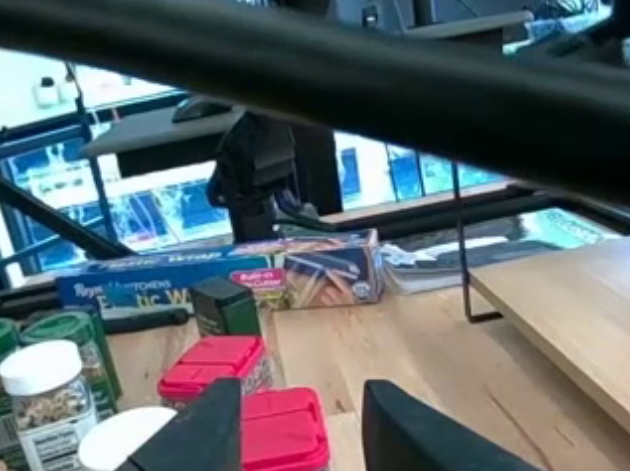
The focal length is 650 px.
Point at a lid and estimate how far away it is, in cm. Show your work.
Position in the image: (40, 368)
Endpoints: (3, 380), (80, 354)
Apparent span = sqrt((80 - 3)^2 + (380 - 354)^2) = 81 px
Physical span ≈ 4.2 cm
Distance = focal length * physical span / apparent span = 650 * 4.2 / 81 = 33.7 cm
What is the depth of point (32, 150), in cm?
328.8
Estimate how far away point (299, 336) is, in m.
0.572
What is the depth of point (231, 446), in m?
0.082
